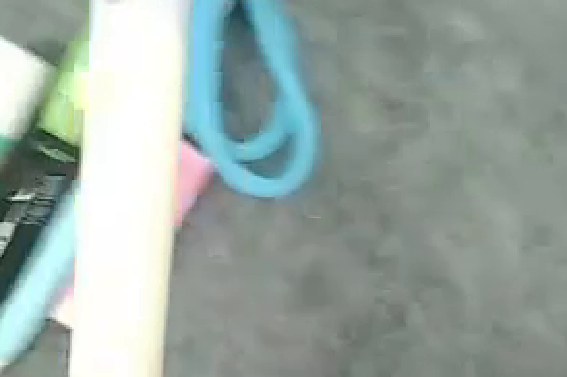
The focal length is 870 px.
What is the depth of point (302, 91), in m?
0.245
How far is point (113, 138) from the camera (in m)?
0.121
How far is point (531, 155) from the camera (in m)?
0.257
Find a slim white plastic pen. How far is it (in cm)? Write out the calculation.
Position in the image: (134, 173)
Edges: (78, 203), (173, 210)
Apparent span = √((173 − 78)² + (210 − 203)²) = 95 px
Real span ≈ 1.4 cm
Distance from the camera = focal length × real span / apparent span = 870 × 1.4 / 95 = 12.8 cm
